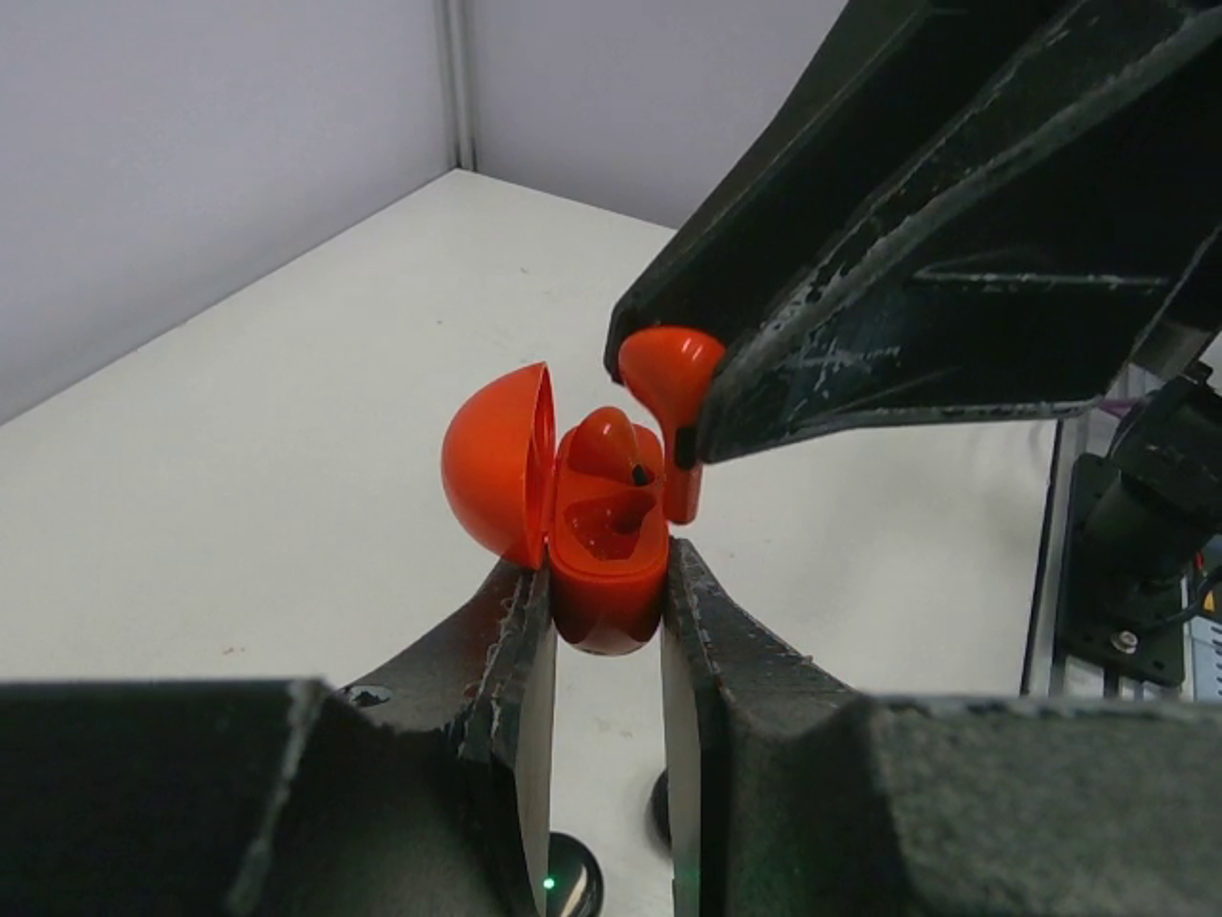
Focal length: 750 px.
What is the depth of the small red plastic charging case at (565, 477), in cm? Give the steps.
Real size ≈ 4.2 cm
Opposite edges: (443, 456), (695, 501)
Apparent size = √((695 − 443)² + (501 − 456)²) = 256 px
Depth = focal length × real size ÷ apparent size = 750 × 4.2 ÷ 256 = 12.3 cm
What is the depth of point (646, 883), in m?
0.348
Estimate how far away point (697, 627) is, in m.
0.096
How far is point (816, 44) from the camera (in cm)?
68.6
